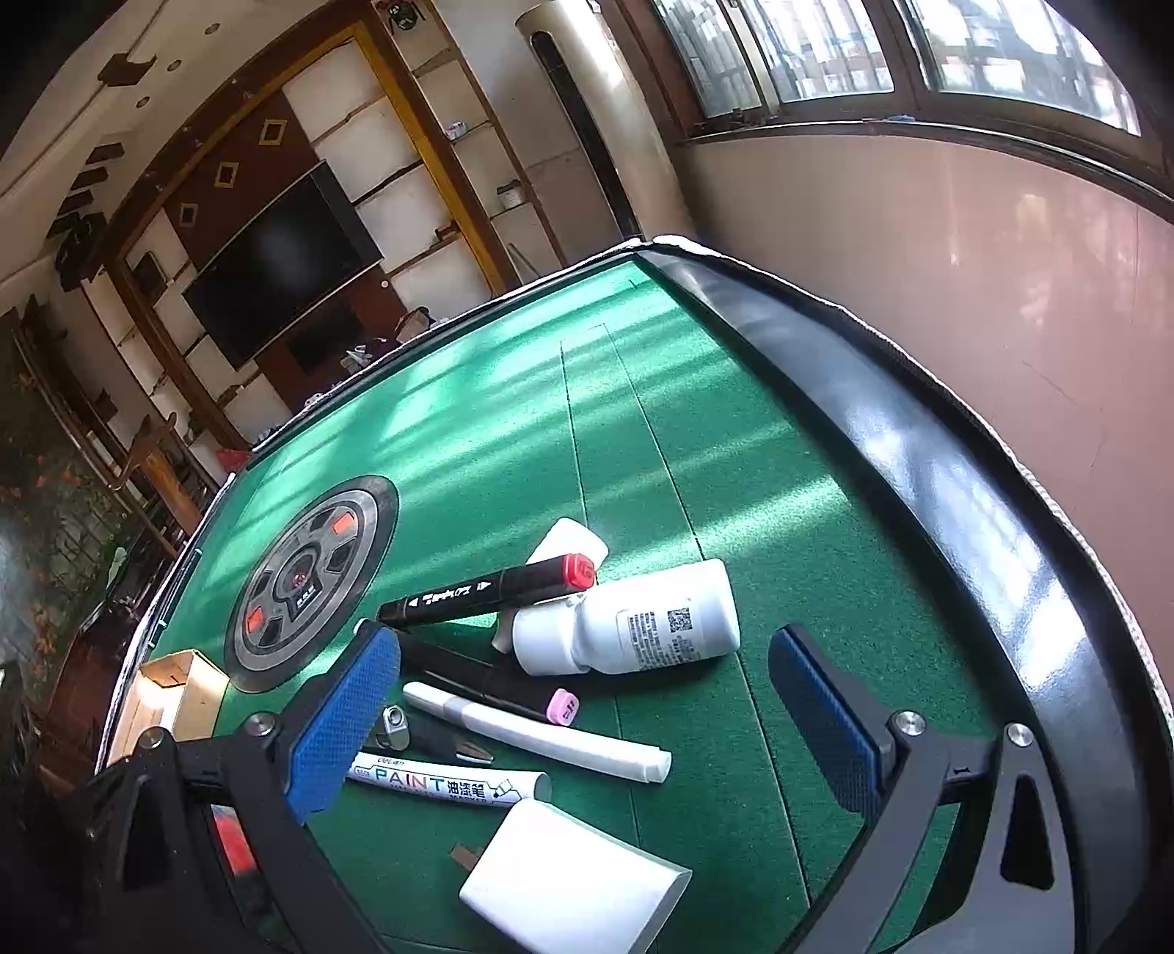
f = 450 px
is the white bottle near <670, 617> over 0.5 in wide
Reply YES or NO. YES
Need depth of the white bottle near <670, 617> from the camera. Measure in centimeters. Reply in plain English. The white bottle near <670, 617> lies at roughly 14.0 cm from the camera.
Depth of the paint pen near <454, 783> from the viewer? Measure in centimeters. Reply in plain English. Measured from the camera, the paint pen near <454, 783> is 14.0 cm away.
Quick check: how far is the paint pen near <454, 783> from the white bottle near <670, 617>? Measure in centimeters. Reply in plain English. The vector from the paint pen near <454, 783> to the white bottle near <670, 617> has a length of 10.3 cm.
